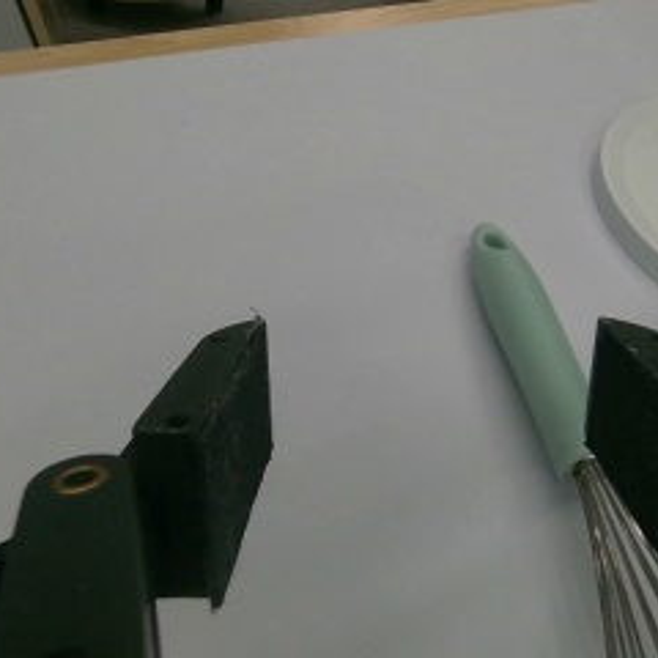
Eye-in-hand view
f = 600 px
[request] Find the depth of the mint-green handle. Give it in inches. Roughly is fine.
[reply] 8 in
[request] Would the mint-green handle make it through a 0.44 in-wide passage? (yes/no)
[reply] no
